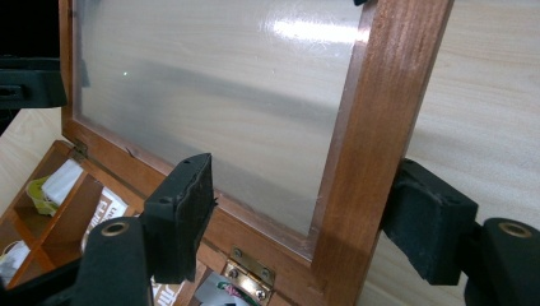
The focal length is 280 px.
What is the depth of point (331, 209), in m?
0.084
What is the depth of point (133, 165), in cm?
17.8
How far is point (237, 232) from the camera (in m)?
0.129
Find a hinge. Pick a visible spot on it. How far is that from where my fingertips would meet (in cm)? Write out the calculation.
Where the fingertips would meet: pixel (291, 168), depth ≈ 11.2 cm
Hinge: pixel (252, 277), depth ≈ 11.7 cm
Ahead = object depth - fingertip depth = 11.7 - 11.2 = 0.5 cm
Right of the fingertips ≈ -1.6 cm
Down from the fingertips ≈ 4.6 cm
Distance = √(ahead² + right² + down²) = √(0.5² + (-1.6)² + 4.6²) = 4.9 cm
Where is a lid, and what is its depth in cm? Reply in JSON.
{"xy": [270, 86], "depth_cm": 22.4}
